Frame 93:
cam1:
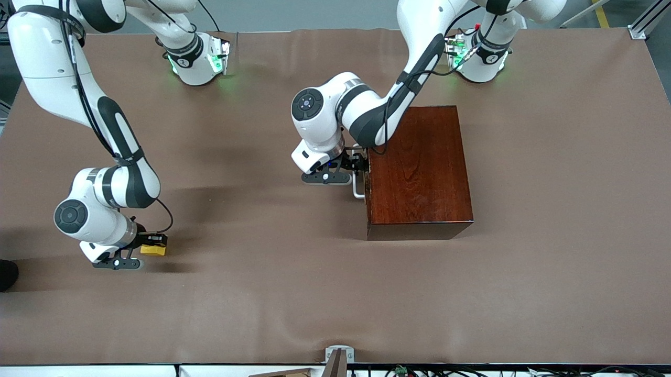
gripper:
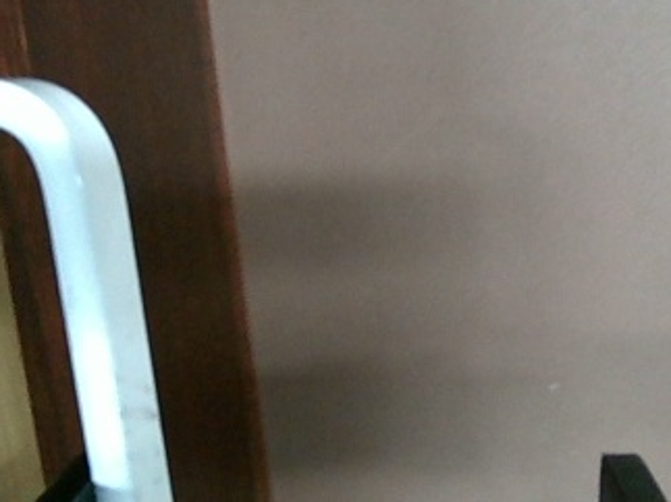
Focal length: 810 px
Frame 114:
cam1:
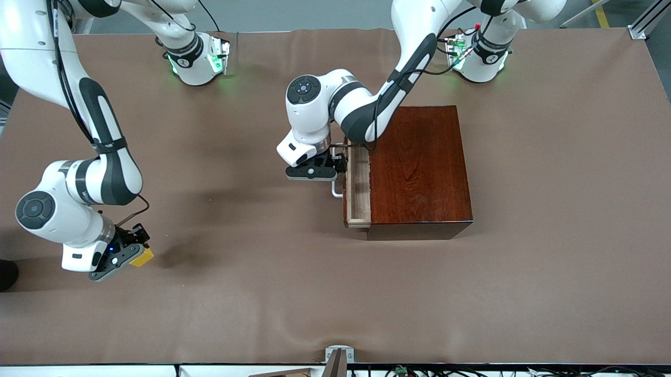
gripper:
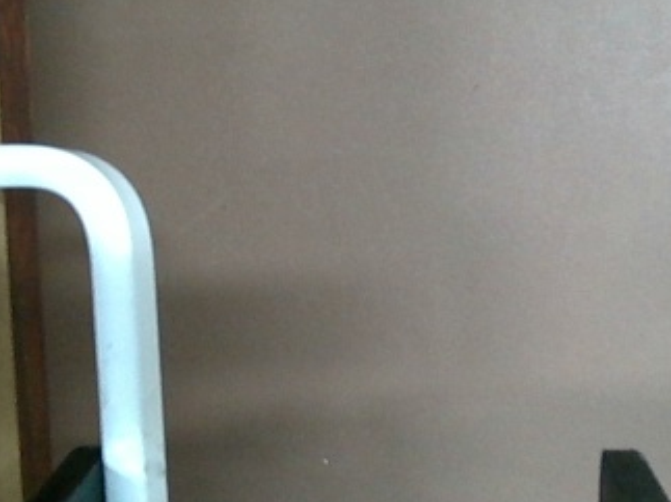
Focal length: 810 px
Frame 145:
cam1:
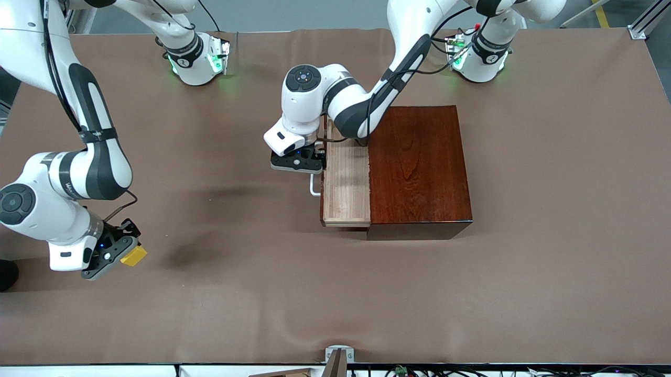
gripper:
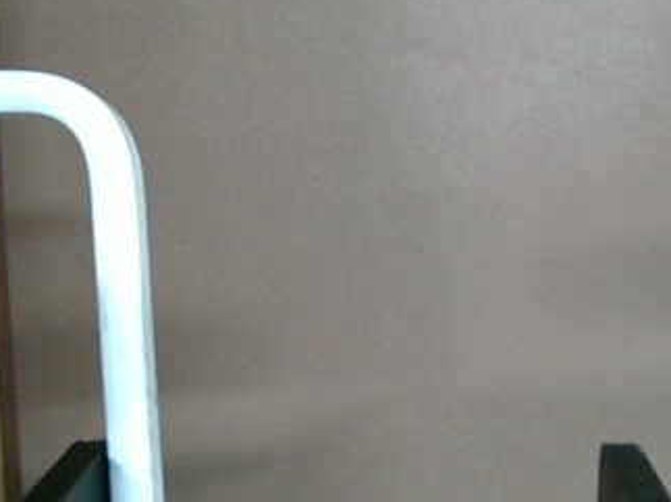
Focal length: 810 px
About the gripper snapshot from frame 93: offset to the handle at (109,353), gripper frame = left by 38 mm, up by 40 mm and back by 32 mm
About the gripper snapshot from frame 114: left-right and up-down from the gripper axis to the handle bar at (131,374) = left by 38 mm and up by 34 mm
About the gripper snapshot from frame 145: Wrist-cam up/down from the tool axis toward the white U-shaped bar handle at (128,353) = up
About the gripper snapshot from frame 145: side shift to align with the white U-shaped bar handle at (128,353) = left by 38 mm
